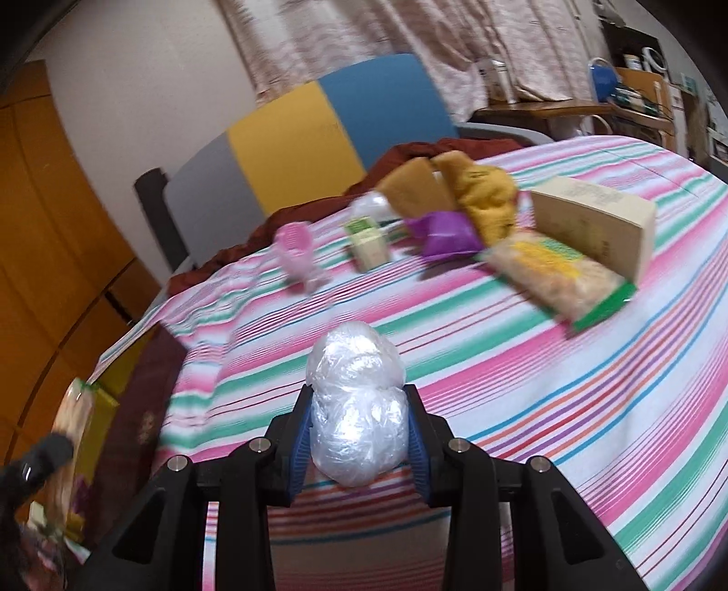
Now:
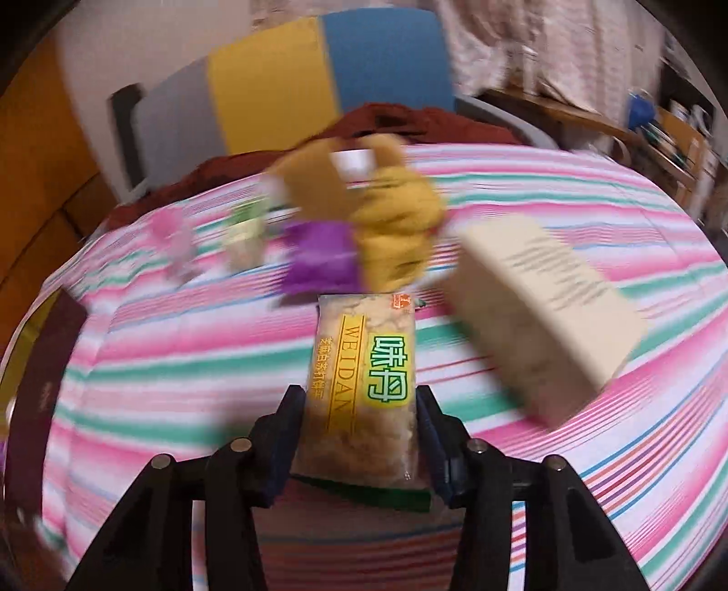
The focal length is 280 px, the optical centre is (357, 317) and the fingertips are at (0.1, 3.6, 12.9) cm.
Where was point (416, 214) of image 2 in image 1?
[504, 189]
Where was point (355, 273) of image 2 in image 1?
[479, 237]
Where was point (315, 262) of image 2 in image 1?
[447, 237]
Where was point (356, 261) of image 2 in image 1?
[476, 228]
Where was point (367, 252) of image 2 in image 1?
[482, 220]
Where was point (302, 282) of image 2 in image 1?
[443, 253]
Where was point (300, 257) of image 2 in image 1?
[435, 236]
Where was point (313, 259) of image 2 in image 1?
[445, 235]
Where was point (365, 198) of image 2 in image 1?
[468, 186]
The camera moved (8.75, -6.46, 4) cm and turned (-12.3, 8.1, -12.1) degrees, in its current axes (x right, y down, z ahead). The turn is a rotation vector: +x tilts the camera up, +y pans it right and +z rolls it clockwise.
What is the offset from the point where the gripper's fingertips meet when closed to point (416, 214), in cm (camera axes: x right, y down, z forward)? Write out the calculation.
Match in image 1: (504, 189)
Lens distortion: too large to triangulate
Depth by eye ≈ 14.5 cm
Right of the camera ≈ 3.3 cm
Down from the camera ≈ -5.7 cm
From the fingertips = (right, down, depth) - fingertips = (3.3, -5.7, 14.5) - (0.1, 3.6, 12.9) = (3.2, -9.3, 1.6) cm
Between the fingers? no
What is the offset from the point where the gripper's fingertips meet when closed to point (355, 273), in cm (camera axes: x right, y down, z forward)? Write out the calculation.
Match in image 1: (479, 237)
Lens distortion: too large to triangulate
Depth by eye ≈ 16.5 cm
Right of the camera = (x - centre x) · depth / focal length = (355 - 357) · 16.5 / 280 = -0.1 cm
Down from the camera = (y - centre y) · depth / focal length = (273 - 317) · 16.5 / 280 = -2.6 cm
From the fingertips = (right, down, depth) - fingertips = (-0.1, -2.6, 16.5) - (0.1, 3.6, 12.9) = (-0.2, -6.2, 3.6) cm
Between the fingers? no
